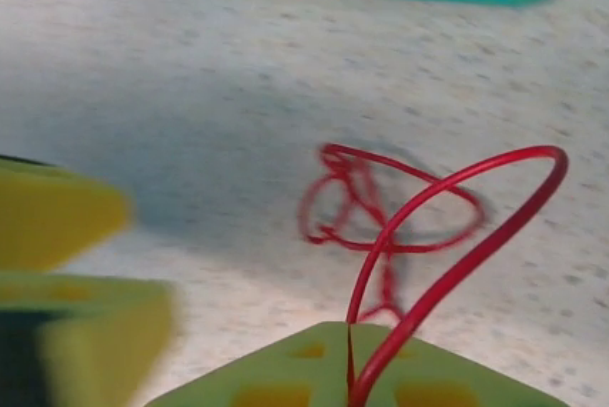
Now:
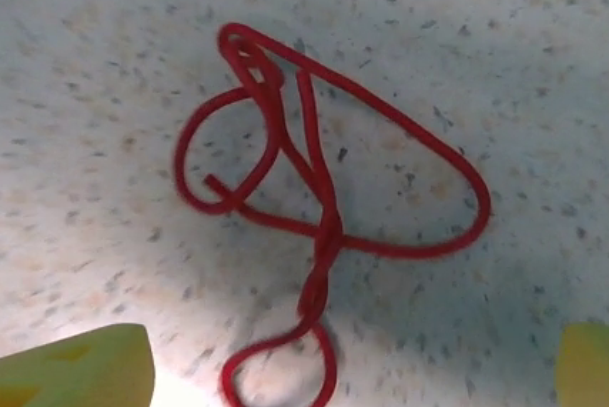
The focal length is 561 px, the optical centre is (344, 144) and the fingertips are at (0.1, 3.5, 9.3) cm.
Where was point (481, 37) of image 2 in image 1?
[468, 121]
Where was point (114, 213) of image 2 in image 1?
[272, 266]
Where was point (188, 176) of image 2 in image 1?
[308, 226]
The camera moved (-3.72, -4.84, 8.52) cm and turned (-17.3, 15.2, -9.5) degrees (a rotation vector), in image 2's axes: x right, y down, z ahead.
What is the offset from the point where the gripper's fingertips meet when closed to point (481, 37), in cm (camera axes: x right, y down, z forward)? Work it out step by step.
Same point in image 1: (468, 121)
Lens distortion: small
With the camera's turn undone = (468, 121) rotated by (17.3, -15.2, 9.5) degrees = (336, -44)
Parallax in x = 336 − 481 = -145 px
Pixels from centre = 336 − 344 = -8 px
Depth = (focal length × move right − pixels from centre × move ahead) ÷ parallax = (561 × (-3.72) − (-8) × 8.52) ÷ (-145) = (-2086.92 − (-68.16)) ÷ (-145) = -2018.76 ÷ (-145) = 13.9 cm
Right of the camera = (x − centre x) × depth ÷ focal length = (481 − 344) × 13.9 ÷ 561 = 3.4 cm
Down from the camera = (y − centre y) × depth ÷ focal length = (37 − 144) × 13.9 ÷ 561 = -2.7 cm
From the fingertips = (right, down, depth) − fingertips = (3.4, -2.7, 13.9) − (0.1, 3.5, 9.3) = (3.3, -6.2, 4.6) cm
Is that point where the fingertips would close? no
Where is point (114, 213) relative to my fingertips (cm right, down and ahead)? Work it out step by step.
Same point in image 1: (272, 266)
Lens distortion: small
With the camera's turn undone = (272, 266) rotated by (17.3, -15.2, 9.5) degrees = (107, 70)
Parallax in y = 70 − 213 = -143 px
Pixels from centre = 70 − 144 = -74 px
Depth = (focal length × move down − pixels from centre × move ahead) ÷ parallax = (561 × (-4.84) − (-74) × 8.52) ÷ (-143) = (-2715.24 − (-630.48)) ÷ (-143) = -2084.76 ÷ (-143) = 14.6 cm
Right of the camera = (x − centre x) × depth ÷ focal length = (114 − 344) × 14.6 ÷ 561 = -6.0 cm
Down from the camera = (y − centre y) × depth ÷ focal length = (213 − 144) × 14.6 ÷ 561 = 1.8 cm
From the fingertips = (right, down, depth) − fingertips = (-6.0, 1.8, 14.6) − (0.1, 3.5, 9.3) = (-6.1, -1.7, 5.3) cm
Is that point where the fingertips would close? no
